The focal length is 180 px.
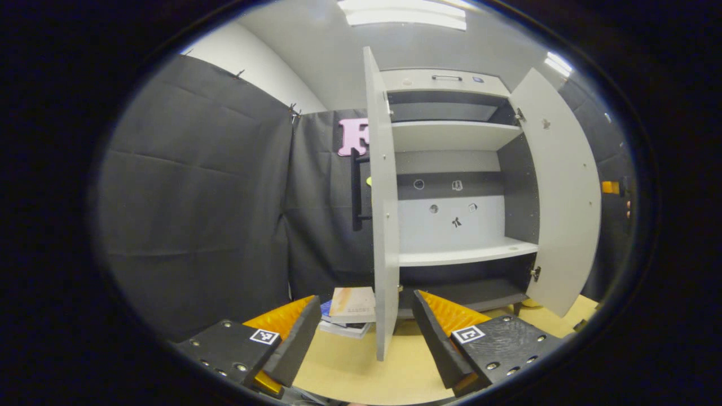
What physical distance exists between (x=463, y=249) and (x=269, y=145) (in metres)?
1.22

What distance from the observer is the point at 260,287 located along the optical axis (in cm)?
76.1

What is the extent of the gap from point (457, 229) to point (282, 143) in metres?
1.21

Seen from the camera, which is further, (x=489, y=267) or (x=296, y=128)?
(x=296, y=128)

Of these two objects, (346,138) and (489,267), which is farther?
(346,138)

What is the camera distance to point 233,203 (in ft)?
2.35

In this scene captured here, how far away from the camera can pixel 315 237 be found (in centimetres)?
101.2

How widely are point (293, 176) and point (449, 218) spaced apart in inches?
37.05

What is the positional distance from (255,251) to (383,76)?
1.09 m

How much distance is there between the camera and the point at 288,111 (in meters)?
1.18

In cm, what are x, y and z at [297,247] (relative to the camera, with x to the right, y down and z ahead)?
(-38.7, 29.0, 101.8)

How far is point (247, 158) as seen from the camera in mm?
816

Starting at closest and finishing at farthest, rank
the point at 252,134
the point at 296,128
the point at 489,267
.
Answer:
the point at 489,267, the point at 252,134, the point at 296,128

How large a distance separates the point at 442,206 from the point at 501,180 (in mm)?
347

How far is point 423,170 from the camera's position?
75.1 cm

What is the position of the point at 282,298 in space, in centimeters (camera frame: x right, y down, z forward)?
(-47.3, 63.9, 87.8)

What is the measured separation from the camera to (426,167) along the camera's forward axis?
74.9 centimetres

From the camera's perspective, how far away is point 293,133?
1.16 m

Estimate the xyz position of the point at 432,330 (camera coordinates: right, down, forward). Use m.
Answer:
(0.045, 0.089, 0.081)

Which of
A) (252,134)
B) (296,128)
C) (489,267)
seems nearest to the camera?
(489,267)

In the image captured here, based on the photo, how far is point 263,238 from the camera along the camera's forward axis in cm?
86.7

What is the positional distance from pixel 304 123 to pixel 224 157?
0.71 m

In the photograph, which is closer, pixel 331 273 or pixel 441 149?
pixel 441 149
